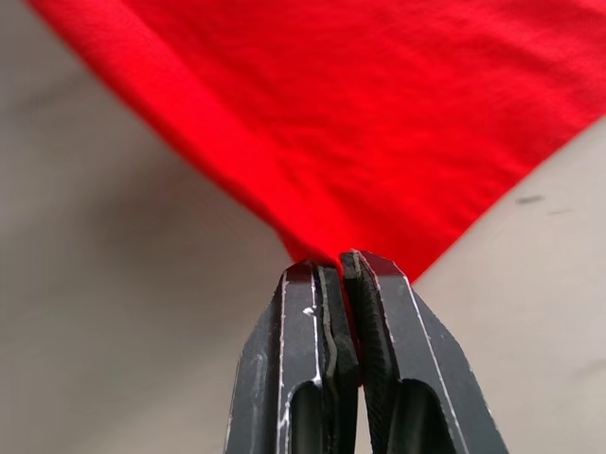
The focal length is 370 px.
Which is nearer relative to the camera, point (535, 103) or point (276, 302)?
point (276, 302)

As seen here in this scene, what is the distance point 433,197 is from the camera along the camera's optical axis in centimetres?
13.1

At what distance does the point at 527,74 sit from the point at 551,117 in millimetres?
23

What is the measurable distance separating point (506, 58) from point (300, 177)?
114 mm

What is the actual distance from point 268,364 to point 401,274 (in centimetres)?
3.3

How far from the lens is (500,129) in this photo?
0.149 m

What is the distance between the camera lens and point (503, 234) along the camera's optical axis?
0.132 metres

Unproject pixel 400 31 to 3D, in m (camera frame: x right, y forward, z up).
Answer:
(0.041, 0.152, 0.081)

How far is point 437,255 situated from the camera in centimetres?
12.3

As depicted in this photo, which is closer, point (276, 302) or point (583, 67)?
point (276, 302)

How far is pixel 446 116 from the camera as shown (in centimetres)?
14.7

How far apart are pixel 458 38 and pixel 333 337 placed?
15.0 centimetres

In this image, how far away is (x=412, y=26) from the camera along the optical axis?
0.154 metres

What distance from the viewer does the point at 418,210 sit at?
0.417 ft

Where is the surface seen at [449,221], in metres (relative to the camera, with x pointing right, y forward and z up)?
(0.051, 0.129, 0.001)

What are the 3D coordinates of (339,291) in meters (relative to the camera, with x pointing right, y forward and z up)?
(0.007, 0.075, -0.013)

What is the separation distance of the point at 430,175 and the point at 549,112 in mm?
67

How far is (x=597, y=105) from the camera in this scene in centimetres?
15.3

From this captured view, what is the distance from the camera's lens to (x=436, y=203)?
131mm

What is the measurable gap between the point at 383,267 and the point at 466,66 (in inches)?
4.76
